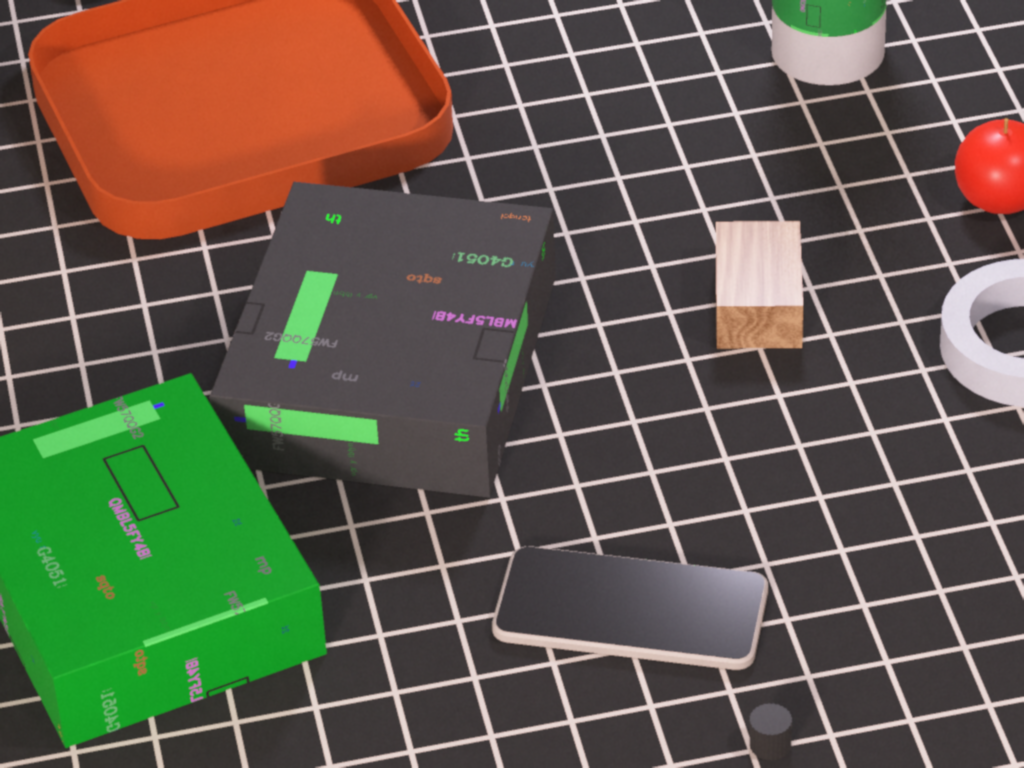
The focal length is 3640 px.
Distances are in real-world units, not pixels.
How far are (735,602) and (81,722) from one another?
375 mm

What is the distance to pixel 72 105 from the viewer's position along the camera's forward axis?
2.44 metres

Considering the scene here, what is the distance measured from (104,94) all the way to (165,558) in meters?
0.51

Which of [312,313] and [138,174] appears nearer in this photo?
[312,313]

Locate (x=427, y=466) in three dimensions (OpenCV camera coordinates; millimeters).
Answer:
(-50, 49, 2147)

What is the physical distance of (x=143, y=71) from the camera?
246.7cm

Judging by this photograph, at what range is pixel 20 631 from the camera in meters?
2.04

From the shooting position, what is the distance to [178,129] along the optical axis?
7.937 feet

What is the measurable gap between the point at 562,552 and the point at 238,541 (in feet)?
0.63

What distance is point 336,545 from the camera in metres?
2.13

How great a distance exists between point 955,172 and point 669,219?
0.18 m

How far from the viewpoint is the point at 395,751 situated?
2.01 metres

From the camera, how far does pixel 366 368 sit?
2.16 metres

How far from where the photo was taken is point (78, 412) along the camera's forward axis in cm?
213.9

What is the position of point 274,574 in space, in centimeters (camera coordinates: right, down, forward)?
(-13.3, 10.6, 203.4)

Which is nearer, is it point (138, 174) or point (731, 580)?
point (731, 580)
